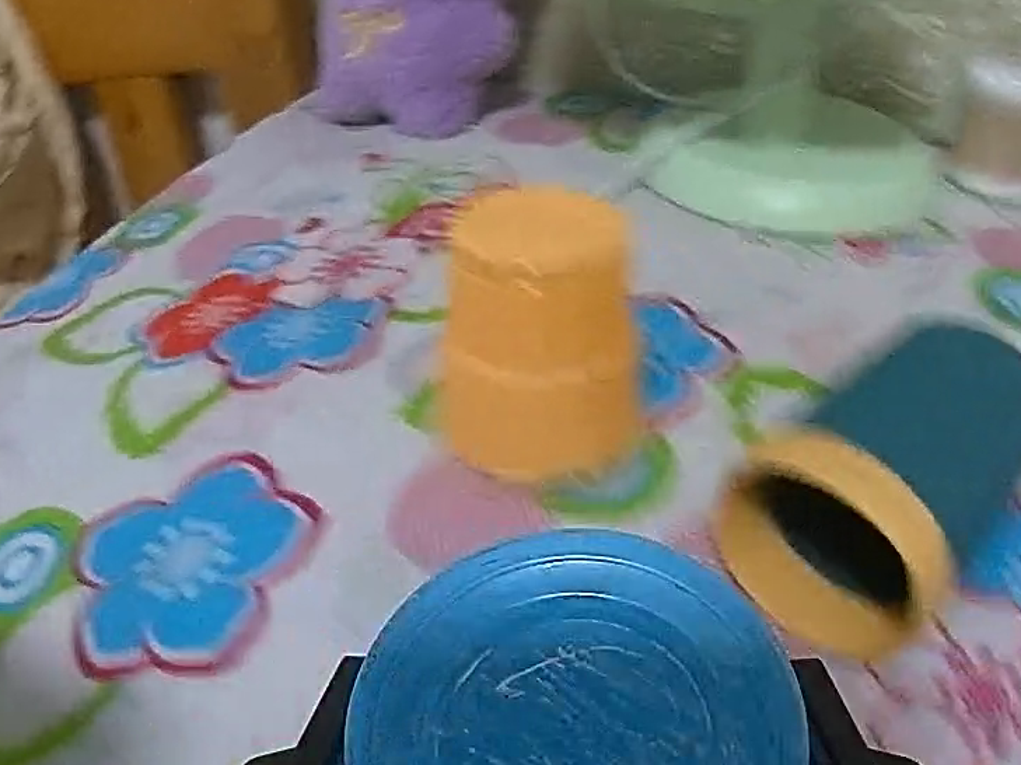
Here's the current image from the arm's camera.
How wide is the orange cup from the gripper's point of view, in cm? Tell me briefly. About 6 centimetres across.
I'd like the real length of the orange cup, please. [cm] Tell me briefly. Roughly 9 centimetres at its longest.
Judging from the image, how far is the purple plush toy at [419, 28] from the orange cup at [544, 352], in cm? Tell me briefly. 33 centimetres or so.
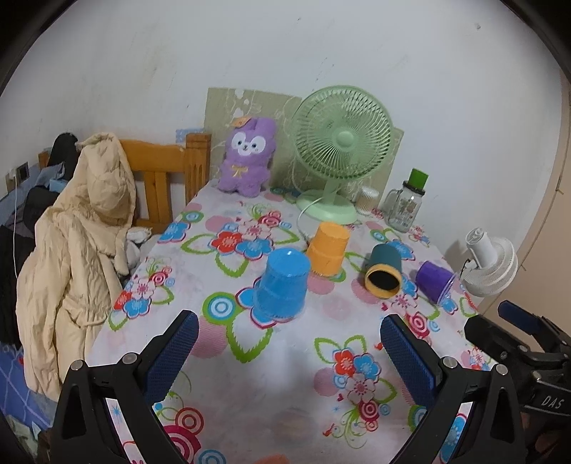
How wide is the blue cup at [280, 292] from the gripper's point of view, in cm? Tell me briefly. About 6 centimetres across.
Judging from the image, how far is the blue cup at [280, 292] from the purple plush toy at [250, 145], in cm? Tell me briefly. 42 centimetres or so.
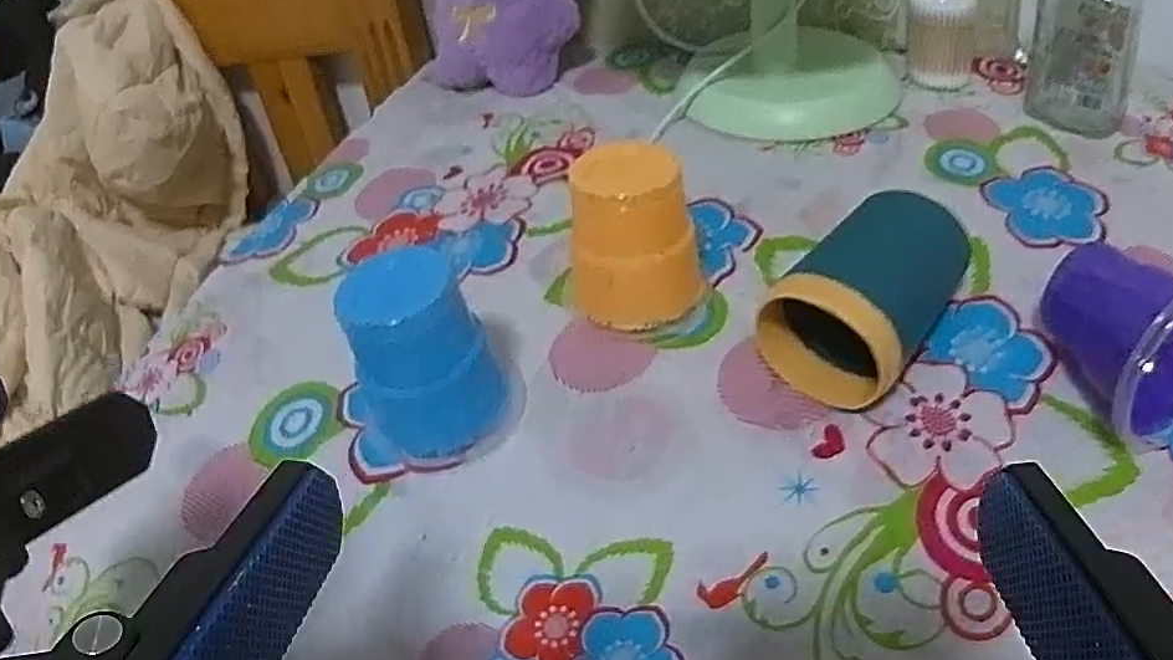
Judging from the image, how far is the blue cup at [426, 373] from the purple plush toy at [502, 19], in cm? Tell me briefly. 38 centimetres or so.
